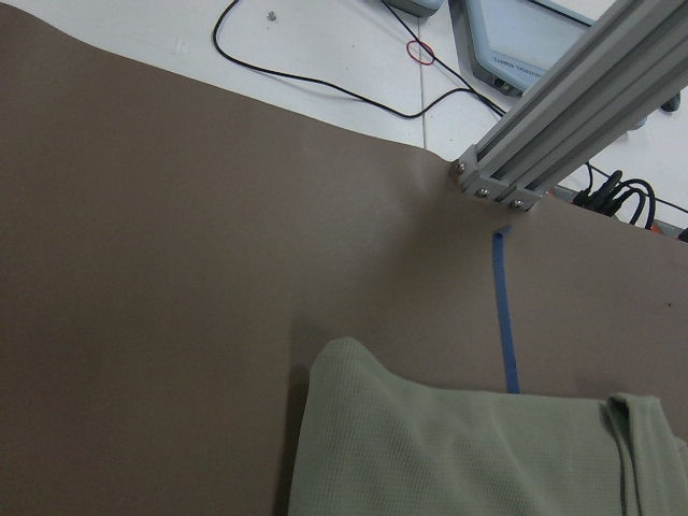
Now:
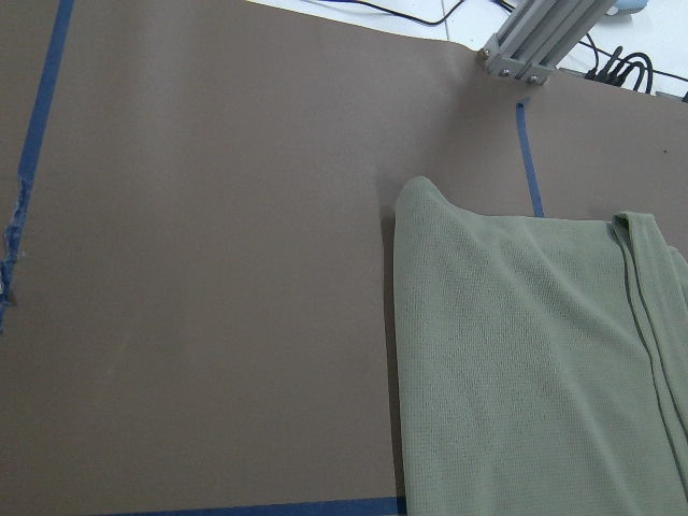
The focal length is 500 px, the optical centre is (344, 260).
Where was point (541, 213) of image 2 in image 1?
[514, 384]
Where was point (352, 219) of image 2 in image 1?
[241, 390]
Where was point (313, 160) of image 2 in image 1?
[200, 295]
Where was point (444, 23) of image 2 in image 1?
[422, 117]
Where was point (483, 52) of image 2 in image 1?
[457, 164]
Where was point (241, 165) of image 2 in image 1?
[83, 296]
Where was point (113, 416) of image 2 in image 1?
out of view
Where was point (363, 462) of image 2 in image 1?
out of view
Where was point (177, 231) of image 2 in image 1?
out of view
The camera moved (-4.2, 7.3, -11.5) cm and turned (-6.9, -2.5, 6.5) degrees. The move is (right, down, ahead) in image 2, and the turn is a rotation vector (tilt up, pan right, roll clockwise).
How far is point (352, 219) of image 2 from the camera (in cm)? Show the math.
In image 1: (241, 390)
Lens distortion: small
Corrected for the turn = (241, 390) rotated by (6.9, 2.5, -6.5) degrees = (277, 336)
Shift in y = 336 - 219 = 117 px
Pixels from centre = 336 - 260 = 76 px
Depth = (focal length * move down - pixels from centre * move ahead) / shift = (500 * 7.3 - 76 * (-11.5)) / 117 = (3650 - (-874)) / 117 = 4524 / 117 = 38.7 cm
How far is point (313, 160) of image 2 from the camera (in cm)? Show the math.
In image 1: (200, 295)
Lens distortion: small
Corrected for the turn = (200, 295) rotated by (6.9, 2.5, -6.5) degrees = (225, 249)
Shift in y = 249 - 160 = 89 px
Pixels from centre = 249 - 260 = -11 px
Depth = (focal length * move down - pixels from centre * move ahead) / shift = (500 * 7.3 - (-11) * (-11.5)) / 89 = (3650 - 126.5) / 89 = 3523.5 / 89 = 39.6 cm
